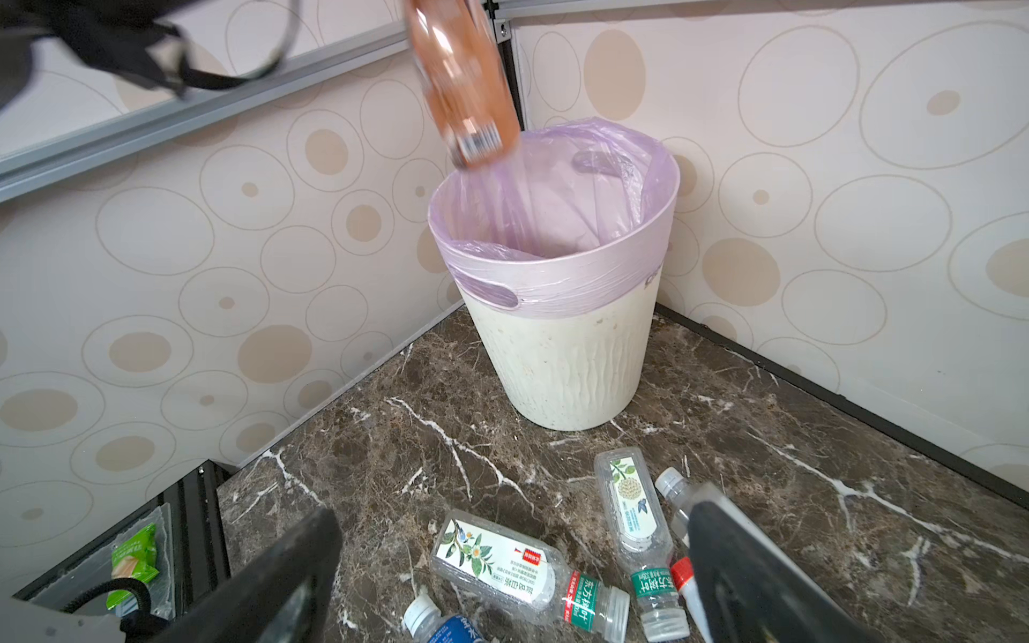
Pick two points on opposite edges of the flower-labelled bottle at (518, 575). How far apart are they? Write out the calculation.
Actual span ≈ 19.9 cm
Edge pixels: (435, 542), (627, 619)
Span in pixels = √((627 - 435)² + (619 - 542)²) = 207 px
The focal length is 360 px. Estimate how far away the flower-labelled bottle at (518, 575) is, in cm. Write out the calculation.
Depth = focal length · actual span / span in pixels = 360 · 19.9 / 207 = 34.6 cm
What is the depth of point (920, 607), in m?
0.331
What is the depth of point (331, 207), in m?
0.560
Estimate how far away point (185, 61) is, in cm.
39.8
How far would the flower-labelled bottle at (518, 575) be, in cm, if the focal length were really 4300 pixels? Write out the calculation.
Depth = focal length · actual span / span in pixels = 4300 · 19.9 / 207 = 413.4 cm
